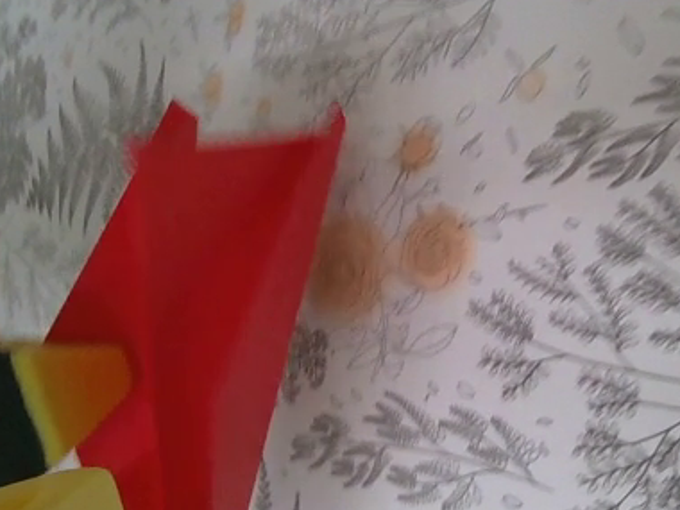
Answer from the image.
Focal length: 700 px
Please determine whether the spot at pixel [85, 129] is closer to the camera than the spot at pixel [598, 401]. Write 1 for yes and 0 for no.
0
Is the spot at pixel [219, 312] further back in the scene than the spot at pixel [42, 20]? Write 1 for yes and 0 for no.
0
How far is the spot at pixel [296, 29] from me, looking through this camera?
30.4 centimetres
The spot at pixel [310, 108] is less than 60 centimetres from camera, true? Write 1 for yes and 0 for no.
1
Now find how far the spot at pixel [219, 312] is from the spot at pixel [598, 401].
11.8 centimetres
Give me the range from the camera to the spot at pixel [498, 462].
21.6 centimetres
